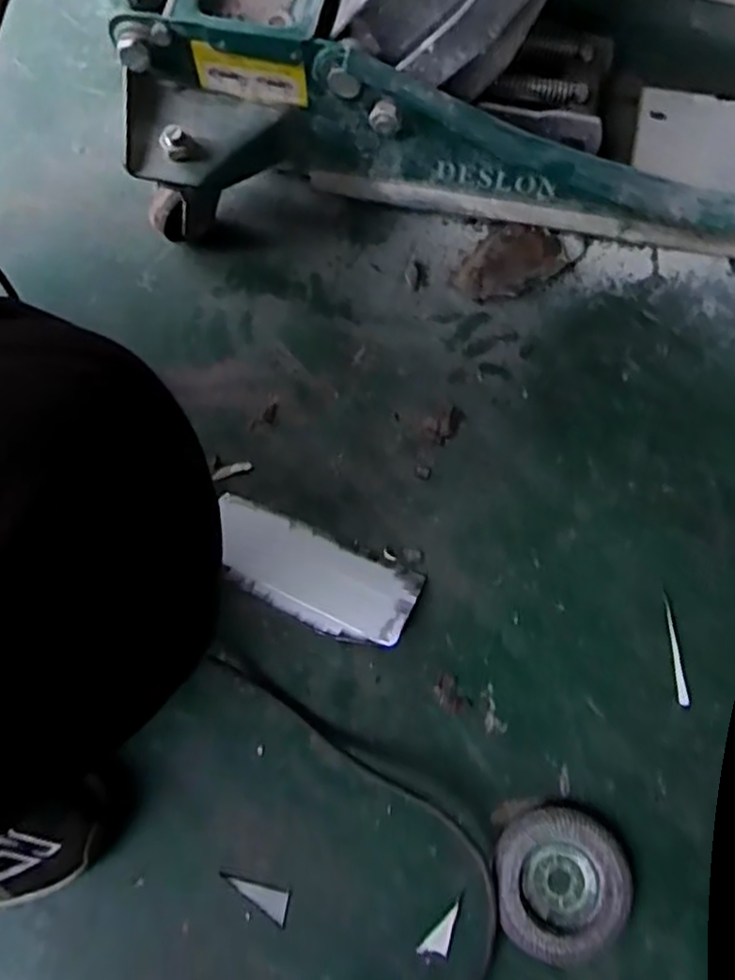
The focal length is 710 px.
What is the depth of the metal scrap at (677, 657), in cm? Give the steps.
Edge pixels: (663, 593), (686, 709)
Real size ≈ 9.0 cm
Size in the image = √((686 - 663)² + (709 - 593)²) = 118 px
Distance from the camera = focal length · real size / size in the image = 710 · 9.0 / 118 = 54.2 cm
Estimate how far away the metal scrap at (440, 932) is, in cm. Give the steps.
Edge pixels: (460, 900), (417, 954)
Real size ≈ 4.7 cm
Size in the image = √((460 - 417)² + (954 - 900)²) = 69 px
Distance from the camera = focal length · real size / size in the image = 710 · 4.7 / 69 = 48.4 cm
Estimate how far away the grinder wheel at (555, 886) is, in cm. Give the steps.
Edge pixels: (564, 806), (564, 968)
Real size ≈ 11.2 cm
Size in the image = 968 - 806 = 162 px
Distance from the camera = focal length · real size / size in the image = 710 · 11.2 / 162 = 49.1 cm
